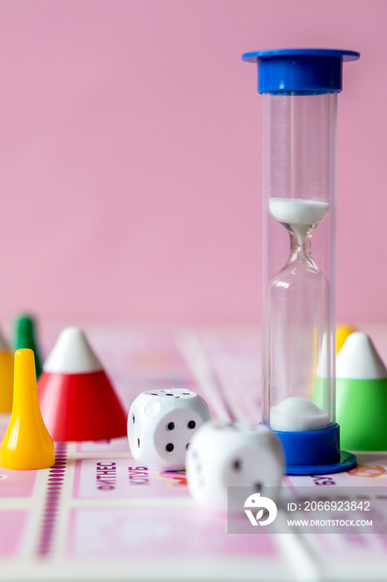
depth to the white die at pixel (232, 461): 22 centimetres
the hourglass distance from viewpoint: 26 centimetres
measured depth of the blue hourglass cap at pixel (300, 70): 25 centimetres
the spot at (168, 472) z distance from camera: 25 centimetres
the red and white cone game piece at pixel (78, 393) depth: 28 centimetres
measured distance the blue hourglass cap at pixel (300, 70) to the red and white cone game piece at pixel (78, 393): 9 centimetres
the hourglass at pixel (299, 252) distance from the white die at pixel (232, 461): 5 centimetres
